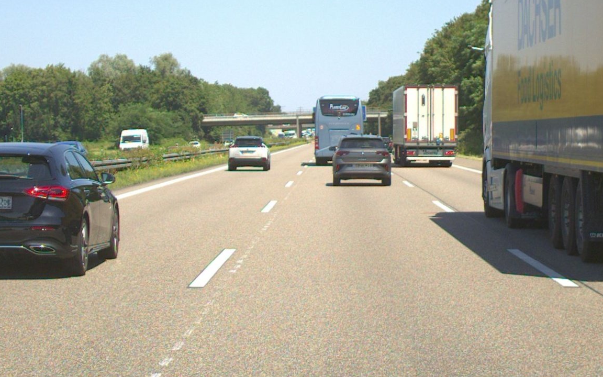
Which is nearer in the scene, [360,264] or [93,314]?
[93,314]

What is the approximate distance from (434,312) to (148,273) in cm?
504

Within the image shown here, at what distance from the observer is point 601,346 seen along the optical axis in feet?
42.4

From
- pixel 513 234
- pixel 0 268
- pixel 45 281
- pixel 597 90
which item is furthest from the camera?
pixel 513 234

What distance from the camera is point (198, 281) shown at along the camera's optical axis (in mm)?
18770

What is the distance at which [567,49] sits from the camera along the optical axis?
23297 millimetres

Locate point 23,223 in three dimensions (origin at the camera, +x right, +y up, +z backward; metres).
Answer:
(-2.63, -0.33, -17.03)

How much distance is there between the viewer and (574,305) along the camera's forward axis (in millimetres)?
15955

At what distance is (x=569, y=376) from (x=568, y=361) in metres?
0.69

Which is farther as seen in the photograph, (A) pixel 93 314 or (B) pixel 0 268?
(B) pixel 0 268

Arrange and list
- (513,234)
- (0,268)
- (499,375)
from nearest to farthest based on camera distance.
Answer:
1. (499,375)
2. (0,268)
3. (513,234)

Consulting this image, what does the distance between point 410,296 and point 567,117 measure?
7.07 meters

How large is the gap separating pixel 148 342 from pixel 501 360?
8.80 ft

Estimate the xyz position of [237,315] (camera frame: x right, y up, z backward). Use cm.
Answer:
(-55, -107, -1530)

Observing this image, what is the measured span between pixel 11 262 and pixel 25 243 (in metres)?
0.22

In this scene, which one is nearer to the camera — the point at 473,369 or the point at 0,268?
the point at 473,369

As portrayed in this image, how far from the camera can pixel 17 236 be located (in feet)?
55.6

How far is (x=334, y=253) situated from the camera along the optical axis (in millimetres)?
22932

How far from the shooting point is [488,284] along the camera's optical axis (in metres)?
18.4

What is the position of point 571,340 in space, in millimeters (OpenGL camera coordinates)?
(2023, -1131, -13445)

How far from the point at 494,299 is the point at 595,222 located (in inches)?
208

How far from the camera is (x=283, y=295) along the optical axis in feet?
56.3

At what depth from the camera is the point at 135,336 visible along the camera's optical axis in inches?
542
